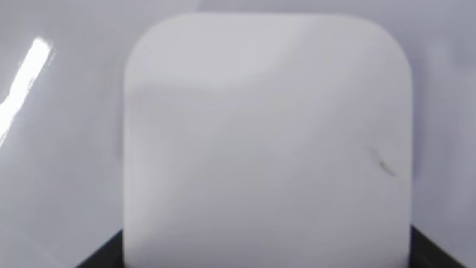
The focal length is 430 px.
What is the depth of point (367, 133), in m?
0.090
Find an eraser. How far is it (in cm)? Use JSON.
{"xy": [266, 186], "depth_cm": 8.9}
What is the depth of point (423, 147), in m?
0.129
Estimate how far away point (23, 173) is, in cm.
13.2
